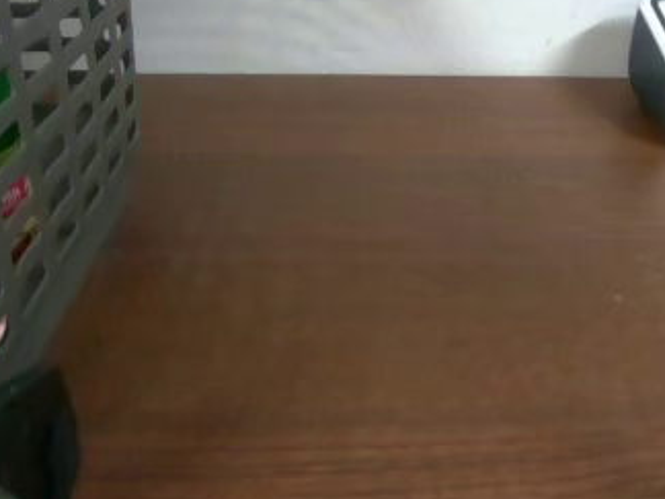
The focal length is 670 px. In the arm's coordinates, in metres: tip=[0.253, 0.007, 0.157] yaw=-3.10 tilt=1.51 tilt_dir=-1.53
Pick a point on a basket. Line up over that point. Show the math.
Basket: at (5, 68)
Going straight down, the gripper lands: below the picture
Gap right in the picture: about -0.157 m
Gap up in the picture: about 0.178 m
Picture right, in the arm's axes = (cos(yaw), sin(yaw)) = (cos(-3.10), sin(-3.10)) = (-0.999, -0.042)
Picture up, in the arm's axes = (-sin(yaw), cos(yaw)) = (0.042, -0.999)
Move = gap right * picture right + gap up * picture up = -0.157 * (-0.999, -0.042) + 0.178 * (0.042, -0.999) = (0.164, -0.171) m
Goal = tip + move = (0.253, 0.007) + (0.164, -0.171) = (0.417, -0.164) m
Distance to move = sqrt(0.164^2 + (-0.171)^2) = 0.237 m
Lined up already (within 0.02 m)? 0.237 >= 0.02, so no
